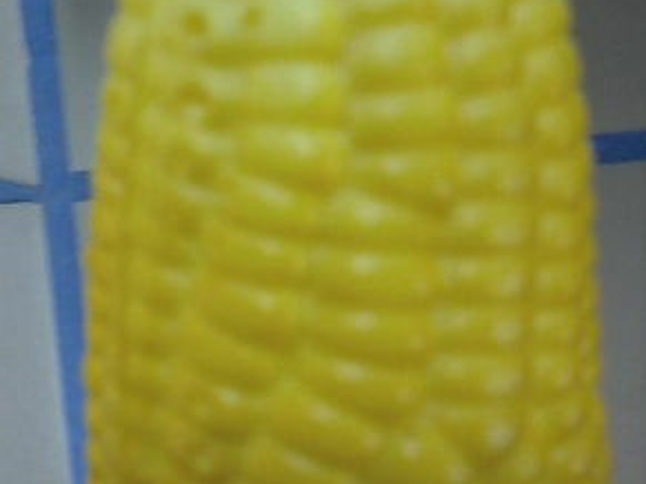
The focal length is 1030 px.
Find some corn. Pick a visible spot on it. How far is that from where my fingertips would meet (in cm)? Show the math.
Where the fingertips would meet: at (298, 467), depth ≈ 16.0 cm
Corn: at (349, 434), depth ≈ 8.9 cm
Ahead = object depth - fingertip depth = 8.9 - 16.0 = -7.1 cm
Right of the fingertips ≈ -0.1 cm
Down from the fingertips ≈ -2.9 cm
Straight-line distance = √(ahead² + right² + down²) = √((-7.1)² + (-0.1)² + (-2.9)²) = 7.7 cm
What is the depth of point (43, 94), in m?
0.33
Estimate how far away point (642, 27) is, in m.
0.33
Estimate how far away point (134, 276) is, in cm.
9.8
